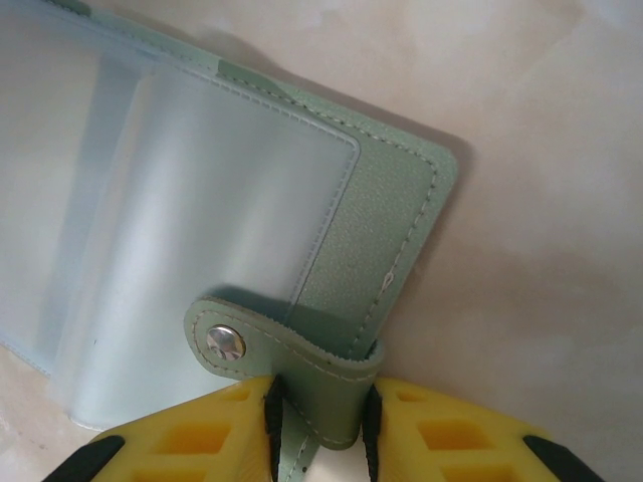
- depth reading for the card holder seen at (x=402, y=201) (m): 0.080
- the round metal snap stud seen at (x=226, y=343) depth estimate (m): 0.090
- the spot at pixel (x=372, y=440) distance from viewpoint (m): 0.085
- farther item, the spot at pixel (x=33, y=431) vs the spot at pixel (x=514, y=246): spot at pixel (x=33, y=431)
